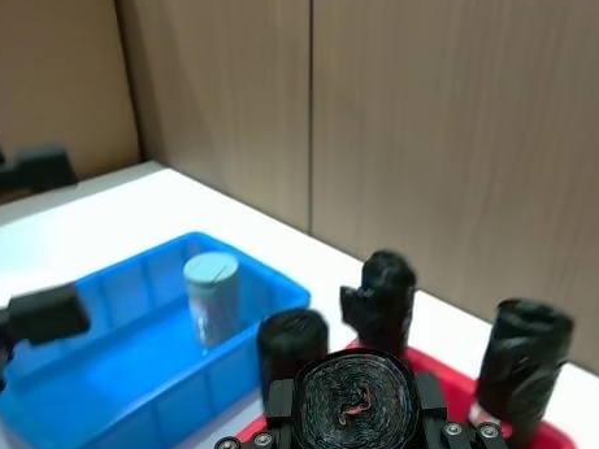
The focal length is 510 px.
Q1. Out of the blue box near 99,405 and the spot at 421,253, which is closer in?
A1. the blue box near 99,405

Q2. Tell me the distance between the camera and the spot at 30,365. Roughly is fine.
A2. 46 cm

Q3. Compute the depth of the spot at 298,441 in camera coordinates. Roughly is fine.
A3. 14 cm

